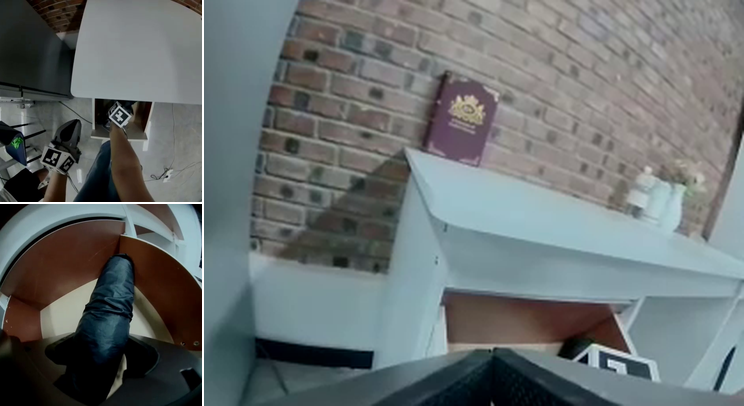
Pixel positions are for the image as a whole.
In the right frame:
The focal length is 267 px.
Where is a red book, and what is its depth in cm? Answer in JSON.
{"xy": [463, 121], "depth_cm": 68.0}
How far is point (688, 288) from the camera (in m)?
0.429
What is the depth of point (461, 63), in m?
0.678
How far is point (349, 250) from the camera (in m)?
0.713
